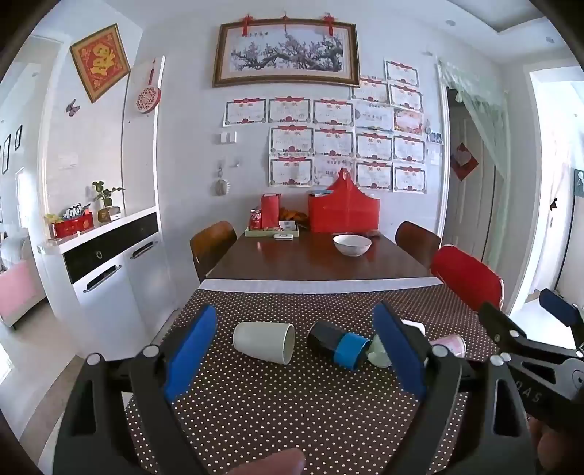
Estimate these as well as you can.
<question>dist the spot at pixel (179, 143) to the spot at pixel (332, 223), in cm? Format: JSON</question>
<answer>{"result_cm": 120}</answer>
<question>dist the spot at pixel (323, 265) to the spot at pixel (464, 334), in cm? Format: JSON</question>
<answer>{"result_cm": 57}</answer>
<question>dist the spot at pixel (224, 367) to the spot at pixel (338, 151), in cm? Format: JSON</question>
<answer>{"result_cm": 137}</answer>
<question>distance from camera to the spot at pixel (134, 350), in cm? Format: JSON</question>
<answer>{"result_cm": 109}</answer>
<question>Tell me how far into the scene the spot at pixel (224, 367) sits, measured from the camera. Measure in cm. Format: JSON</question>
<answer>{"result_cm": 38}</answer>
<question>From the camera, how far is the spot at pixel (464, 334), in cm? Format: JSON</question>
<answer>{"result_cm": 42}</answer>
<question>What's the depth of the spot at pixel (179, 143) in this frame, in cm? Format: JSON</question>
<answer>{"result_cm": 133}</answer>
